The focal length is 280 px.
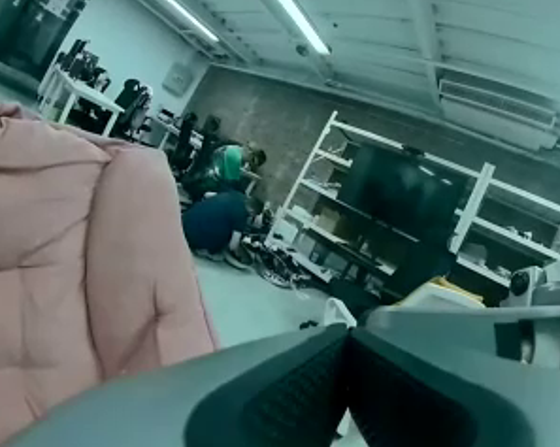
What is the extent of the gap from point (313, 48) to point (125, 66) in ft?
11.375

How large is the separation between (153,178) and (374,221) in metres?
2.722

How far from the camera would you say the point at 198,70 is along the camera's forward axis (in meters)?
5.299

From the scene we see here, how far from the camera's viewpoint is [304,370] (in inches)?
3.39

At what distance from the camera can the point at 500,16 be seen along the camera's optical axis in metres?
1.496

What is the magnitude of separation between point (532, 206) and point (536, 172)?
27.48 inches

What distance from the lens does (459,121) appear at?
2992 mm

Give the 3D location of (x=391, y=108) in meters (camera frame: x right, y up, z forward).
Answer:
(1.545, 1.650, 3.618)

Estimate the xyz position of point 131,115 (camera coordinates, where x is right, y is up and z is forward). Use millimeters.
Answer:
(-2410, 1620, 4240)

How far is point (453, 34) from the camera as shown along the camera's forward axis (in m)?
2.049

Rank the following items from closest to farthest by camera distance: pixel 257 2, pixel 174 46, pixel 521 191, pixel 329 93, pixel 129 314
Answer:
1. pixel 129 314
2. pixel 521 191
3. pixel 257 2
4. pixel 329 93
5. pixel 174 46

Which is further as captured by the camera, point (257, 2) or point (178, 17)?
point (178, 17)

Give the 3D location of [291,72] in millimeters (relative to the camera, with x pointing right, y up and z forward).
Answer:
(114, 2623, 4580)

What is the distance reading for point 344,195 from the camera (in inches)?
124.92

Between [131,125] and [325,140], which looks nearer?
[325,140]

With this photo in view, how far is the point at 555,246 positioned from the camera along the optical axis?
1.975m

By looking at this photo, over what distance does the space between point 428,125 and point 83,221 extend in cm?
393.1

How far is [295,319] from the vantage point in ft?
7.523

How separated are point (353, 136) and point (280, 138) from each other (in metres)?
1.490

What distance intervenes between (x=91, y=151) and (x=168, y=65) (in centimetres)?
561.1

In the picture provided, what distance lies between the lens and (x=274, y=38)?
4094 mm

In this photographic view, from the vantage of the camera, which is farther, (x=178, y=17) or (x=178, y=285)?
(x=178, y=17)

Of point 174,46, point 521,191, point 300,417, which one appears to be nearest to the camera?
point 300,417
